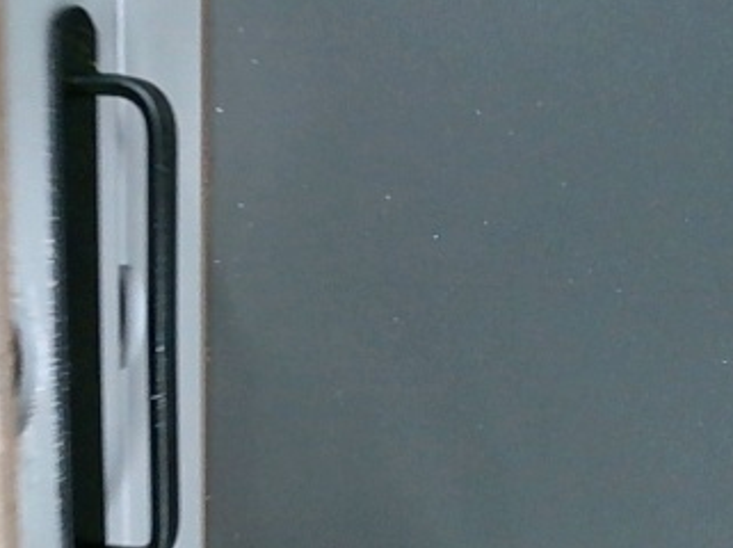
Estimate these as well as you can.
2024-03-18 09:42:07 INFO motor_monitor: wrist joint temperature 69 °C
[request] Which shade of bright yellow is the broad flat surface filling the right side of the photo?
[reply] The broad flat surface on the right isn't yellow; it's a dull grey.
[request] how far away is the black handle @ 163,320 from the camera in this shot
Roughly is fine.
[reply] It's roughly 274 mm from the lens.
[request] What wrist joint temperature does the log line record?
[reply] The log line records a wrist joint temperature of 69 °C.
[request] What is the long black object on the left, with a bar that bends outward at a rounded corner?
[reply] It is a handle, of the kind used to pull a door open.
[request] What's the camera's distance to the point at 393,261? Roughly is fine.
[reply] 428 mm from the camera.
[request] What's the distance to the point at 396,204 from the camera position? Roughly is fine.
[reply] Maybe 424 mm.
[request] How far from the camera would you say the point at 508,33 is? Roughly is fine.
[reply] Its depth is about 408 mm.
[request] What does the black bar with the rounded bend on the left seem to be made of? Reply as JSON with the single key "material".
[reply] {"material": "metal"}
